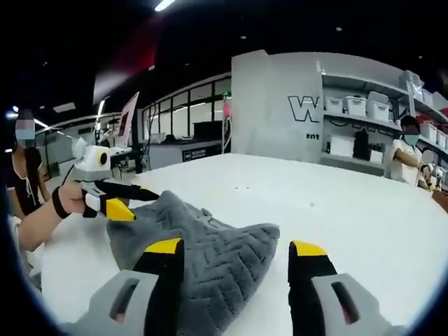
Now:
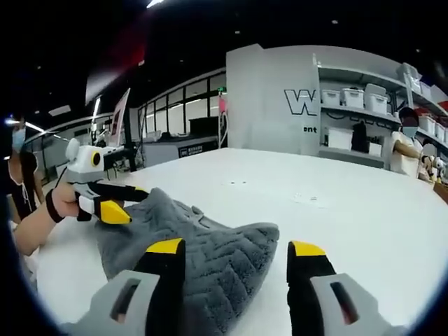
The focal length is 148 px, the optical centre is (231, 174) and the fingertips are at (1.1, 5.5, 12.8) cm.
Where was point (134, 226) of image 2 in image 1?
[147, 225]
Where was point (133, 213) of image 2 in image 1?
[145, 213]
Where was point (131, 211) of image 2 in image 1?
[142, 210]
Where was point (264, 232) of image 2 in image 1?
[267, 231]
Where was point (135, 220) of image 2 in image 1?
[147, 219]
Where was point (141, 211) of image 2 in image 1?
[153, 211]
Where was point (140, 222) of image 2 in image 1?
[152, 221]
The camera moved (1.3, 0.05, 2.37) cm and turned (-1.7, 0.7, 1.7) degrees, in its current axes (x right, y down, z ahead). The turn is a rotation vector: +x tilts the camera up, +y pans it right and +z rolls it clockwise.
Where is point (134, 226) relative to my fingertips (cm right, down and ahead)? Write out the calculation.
Same point in image 1: (147, 225)
Lens distortion: too large to triangulate
Depth ≈ 17.6 cm
Right of the camera ≈ -14.3 cm
Down from the camera ≈ 7.7 cm
Offset = (right, down, depth) − fingertips = (-14.3, 7.7, 17.6) − (1.1, 5.5, 12.8) = (-15.4, 2.2, 4.8) cm
Would the fingertips close on that exact spot? no
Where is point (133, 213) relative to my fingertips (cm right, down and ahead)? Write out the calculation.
Same point in image 1: (145, 213)
Lens distortion: too large to triangulate
Depth ≈ 19.9 cm
Right of the camera ≈ -16.1 cm
Down from the camera ≈ 6.5 cm
Offset = (right, down, depth) − fingertips = (-16.1, 6.5, 19.9) − (1.1, 5.5, 12.8) = (-17.2, 1.0, 7.1) cm
Would the fingertips close on that exact spot? no
